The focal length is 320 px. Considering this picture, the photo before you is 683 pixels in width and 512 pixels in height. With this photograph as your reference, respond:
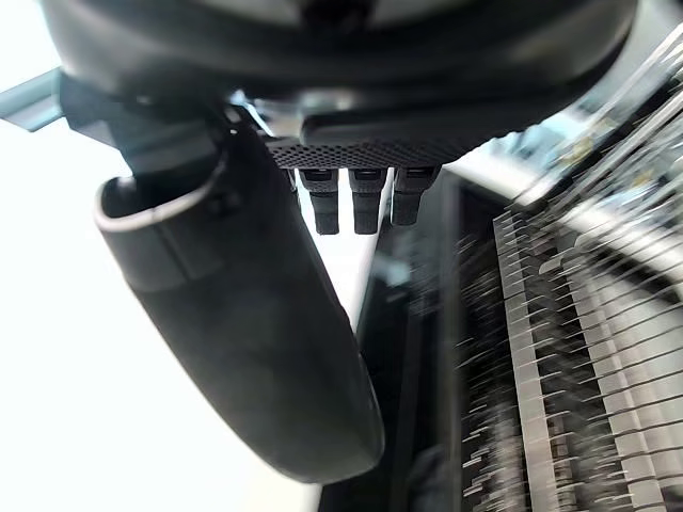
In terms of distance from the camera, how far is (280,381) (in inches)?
2.52

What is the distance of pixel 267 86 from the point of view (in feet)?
0.156

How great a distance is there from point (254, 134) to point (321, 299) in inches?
1.27

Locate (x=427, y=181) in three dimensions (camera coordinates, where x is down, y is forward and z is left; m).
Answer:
(-0.030, 0.122, -0.031)

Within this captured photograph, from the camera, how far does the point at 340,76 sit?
4.7 centimetres

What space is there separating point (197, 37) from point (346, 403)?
0.072 meters

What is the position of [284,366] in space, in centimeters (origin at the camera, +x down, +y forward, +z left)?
(2.1, 6.3, 1.2)

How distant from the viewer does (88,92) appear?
0.152 ft

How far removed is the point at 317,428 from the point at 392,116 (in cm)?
6.6

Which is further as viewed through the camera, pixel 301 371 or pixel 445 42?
pixel 301 371

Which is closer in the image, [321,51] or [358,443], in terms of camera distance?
[321,51]

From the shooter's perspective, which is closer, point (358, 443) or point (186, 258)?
point (186, 258)

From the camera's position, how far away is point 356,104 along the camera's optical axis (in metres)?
0.051

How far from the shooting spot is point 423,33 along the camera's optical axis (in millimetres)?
42

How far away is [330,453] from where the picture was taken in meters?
0.077

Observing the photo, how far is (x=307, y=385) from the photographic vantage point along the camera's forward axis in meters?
0.066

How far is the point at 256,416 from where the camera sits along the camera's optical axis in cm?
6.7

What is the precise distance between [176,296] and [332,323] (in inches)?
1.17

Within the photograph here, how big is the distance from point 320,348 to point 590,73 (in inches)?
2.68

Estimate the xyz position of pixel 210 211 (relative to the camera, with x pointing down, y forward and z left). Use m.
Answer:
(-0.007, 0.048, 0.020)

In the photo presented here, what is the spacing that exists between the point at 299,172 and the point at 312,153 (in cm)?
4.3
